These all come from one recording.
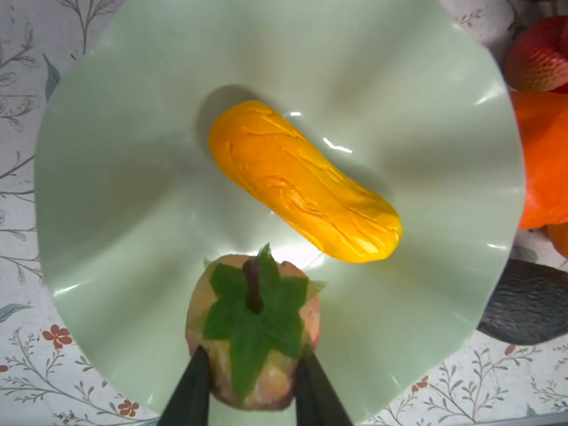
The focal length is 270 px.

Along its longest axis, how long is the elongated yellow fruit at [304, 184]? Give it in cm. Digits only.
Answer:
12
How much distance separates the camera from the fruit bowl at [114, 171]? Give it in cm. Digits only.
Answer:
14
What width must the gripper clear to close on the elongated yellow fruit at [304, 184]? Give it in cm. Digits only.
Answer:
4
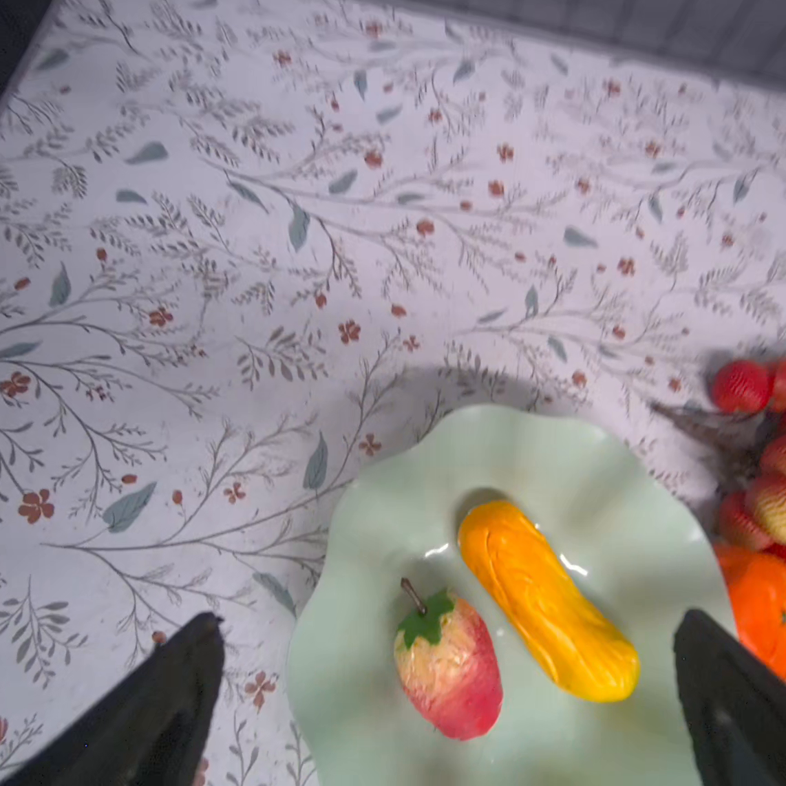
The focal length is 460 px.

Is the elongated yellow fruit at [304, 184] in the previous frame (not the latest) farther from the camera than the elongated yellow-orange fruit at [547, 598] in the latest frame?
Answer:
No
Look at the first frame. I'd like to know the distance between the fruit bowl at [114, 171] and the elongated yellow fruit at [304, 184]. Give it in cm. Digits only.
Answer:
10
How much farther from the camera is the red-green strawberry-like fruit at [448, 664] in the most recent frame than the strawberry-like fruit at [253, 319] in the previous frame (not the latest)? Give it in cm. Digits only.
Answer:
14
